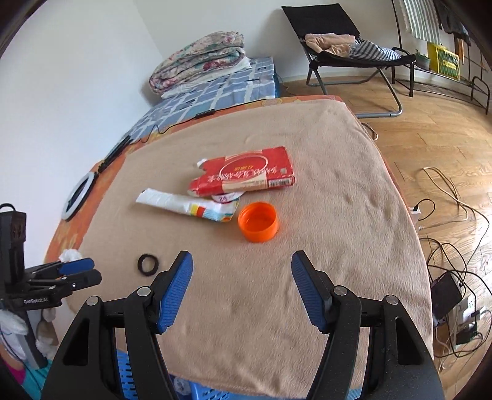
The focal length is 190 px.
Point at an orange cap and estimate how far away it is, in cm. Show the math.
Position in the image: (258, 222)
Edge pixels: (253, 202), (263, 242)
Span in pixels = √((263 − 253)² + (242 − 202)²) = 41 px
Physical span ≈ 5.1 cm
Depth = focal length × physical span ÷ span in pixels = 190 × 5.1 ÷ 41 = 23.6 cm
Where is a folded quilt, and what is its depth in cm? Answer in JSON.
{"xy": [200, 62], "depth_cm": 98.4}
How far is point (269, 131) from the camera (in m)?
0.366
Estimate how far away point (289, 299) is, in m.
0.173
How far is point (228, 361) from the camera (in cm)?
14.6
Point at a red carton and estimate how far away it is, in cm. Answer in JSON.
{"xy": [246, 175], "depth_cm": 25.5}
